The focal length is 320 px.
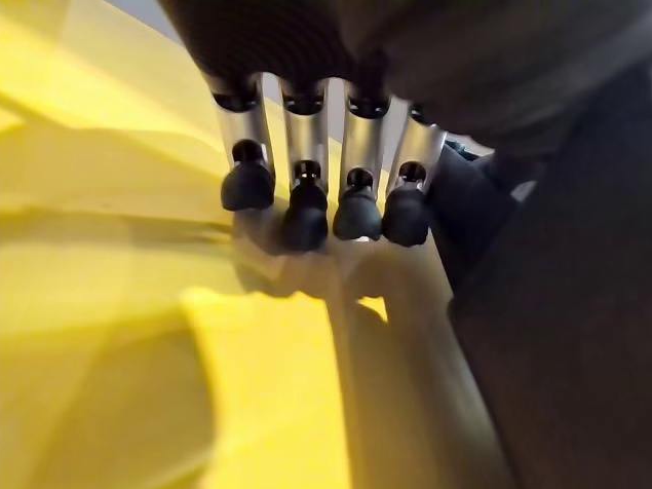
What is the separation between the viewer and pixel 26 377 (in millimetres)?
69

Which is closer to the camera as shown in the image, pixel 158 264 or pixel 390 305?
pixel 158 264

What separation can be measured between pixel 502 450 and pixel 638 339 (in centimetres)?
6.0

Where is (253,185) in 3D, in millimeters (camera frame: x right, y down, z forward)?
(-26, -21, 116)

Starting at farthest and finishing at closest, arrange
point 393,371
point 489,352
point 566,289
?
point 393,371 > point 489,352 > point 566,289

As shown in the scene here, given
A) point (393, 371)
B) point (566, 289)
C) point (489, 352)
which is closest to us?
point (566, 289)

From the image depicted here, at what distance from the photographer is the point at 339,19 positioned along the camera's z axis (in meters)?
0.06

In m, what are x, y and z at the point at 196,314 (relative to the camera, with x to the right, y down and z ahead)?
(-0.038, 0.021, 0.094)

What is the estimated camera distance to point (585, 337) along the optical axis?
0.06 metres

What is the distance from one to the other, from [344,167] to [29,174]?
95mm

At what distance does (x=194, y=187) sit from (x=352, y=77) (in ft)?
0.26

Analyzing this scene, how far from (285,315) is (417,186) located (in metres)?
0.07

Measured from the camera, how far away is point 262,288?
11.5cm

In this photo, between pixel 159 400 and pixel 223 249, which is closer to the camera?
pixel 159 400

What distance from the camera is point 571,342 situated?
6.4cm

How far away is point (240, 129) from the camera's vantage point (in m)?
0.10

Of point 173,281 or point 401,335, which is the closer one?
point 173,281

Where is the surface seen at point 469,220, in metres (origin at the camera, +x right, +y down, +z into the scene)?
(0.059, -0.010, 0.131)

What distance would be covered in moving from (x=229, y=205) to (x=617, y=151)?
0.359ft

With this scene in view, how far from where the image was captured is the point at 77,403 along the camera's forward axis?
0.239ft

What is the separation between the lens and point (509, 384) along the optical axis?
0.286ft

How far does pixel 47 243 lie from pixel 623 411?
0.415 feet

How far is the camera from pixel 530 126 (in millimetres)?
73
